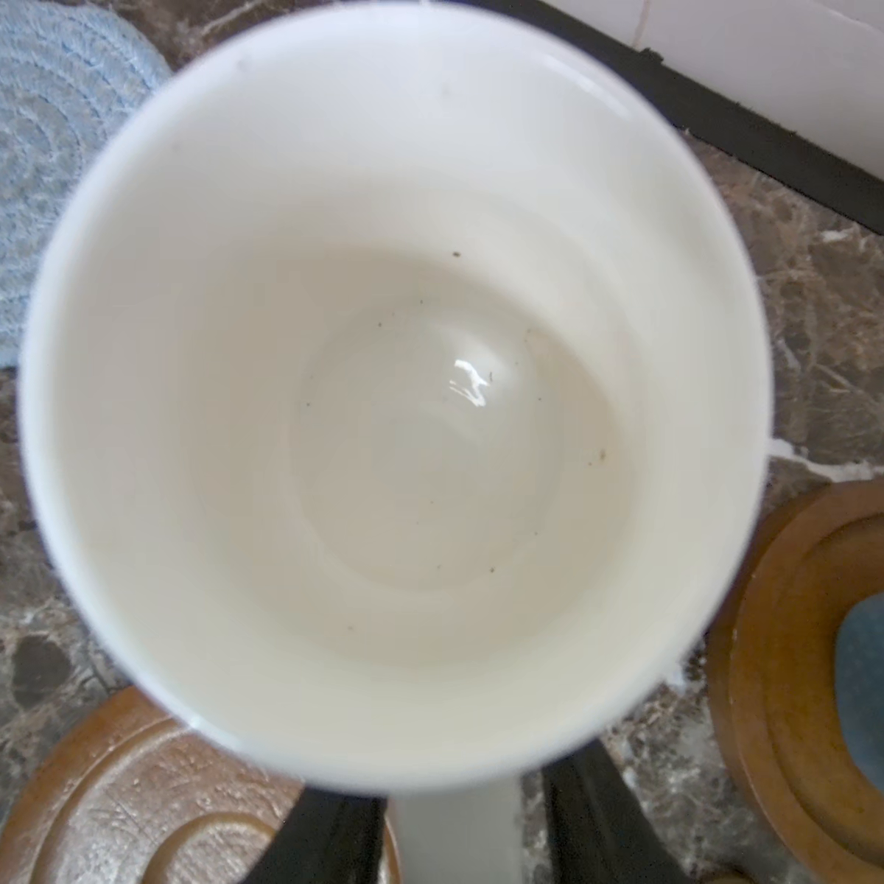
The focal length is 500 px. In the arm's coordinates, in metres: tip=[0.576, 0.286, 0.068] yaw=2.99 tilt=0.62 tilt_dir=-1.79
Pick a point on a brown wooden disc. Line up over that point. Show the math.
Brown wooden disc: at (776, 650)
Where the gripper would land: (453, 656)
Offset right in the image ~ 0.090 m
Offset up in the image ~ 0.002 m
Image right, in the arm's axes = (cos(yaw), sin(yaw)) = (cos(2.99), sin(2.99)) = (-0.989, 0.151)
Image up, in the arm's axes = (-sin(yaw), cos(yaw)) = (-0.151, -0.989)
Move = offset right * image right + offset up * image up = 0.090 * (-0.989, 0.151) + 0.002 * (-0.151, -0.989) = (-0.089, 0.012) m
Goal = tip + move = (0.576, 0.286) + (-0.089, 0.012) = (0.487, 0.298) m
Distance to move = sqrt((-0.089)**2 + 0.012**2) = 0.090 m
Lined up before moving (within 0.02 m)? 0.090 >= 0.02, so no
